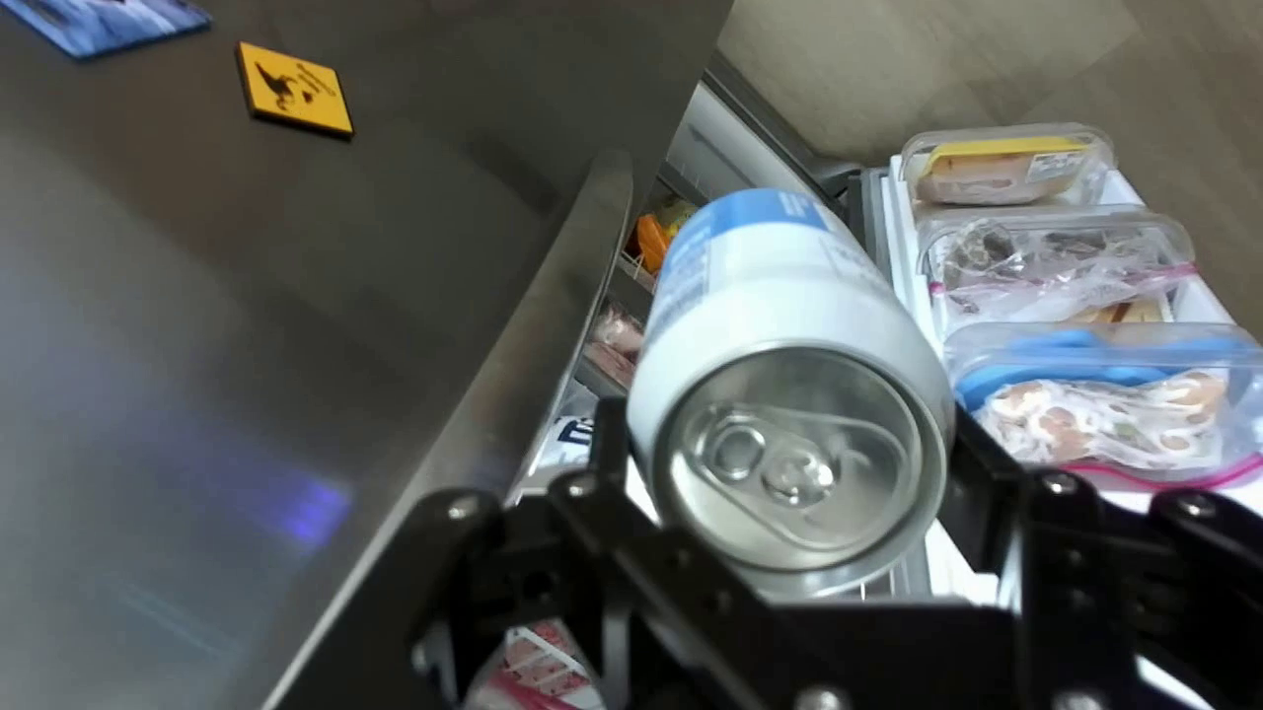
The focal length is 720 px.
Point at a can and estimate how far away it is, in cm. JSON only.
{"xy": [791, 407], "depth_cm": 14.4}
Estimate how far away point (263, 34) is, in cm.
40.6
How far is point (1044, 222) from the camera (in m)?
0.873
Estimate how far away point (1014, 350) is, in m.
0.702
